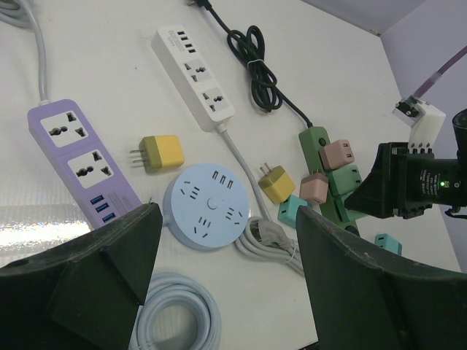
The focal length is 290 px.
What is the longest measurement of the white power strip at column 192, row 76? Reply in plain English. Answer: In the real world, the longest dimension of the white power strip at column 192, row 76 is about 15.6cm.
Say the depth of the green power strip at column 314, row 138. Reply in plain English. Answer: The camera is separated from the green power strip at column 314, row 138 by 49.8cm.
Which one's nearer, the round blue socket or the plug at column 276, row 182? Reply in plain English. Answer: Between the plug at column 276, row 182 and the round blue socket, the nearer to the camera turns out to be the round blue socket.
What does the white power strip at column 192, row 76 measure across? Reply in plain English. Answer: Measured across, the white power strip at column 192, row 76 comes to 5.6cm.
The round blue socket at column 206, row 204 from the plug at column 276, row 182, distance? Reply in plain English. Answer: The distance from the round blue socket at column 206, row 204 to the plug at column 276, row 182 is 12.2cm.
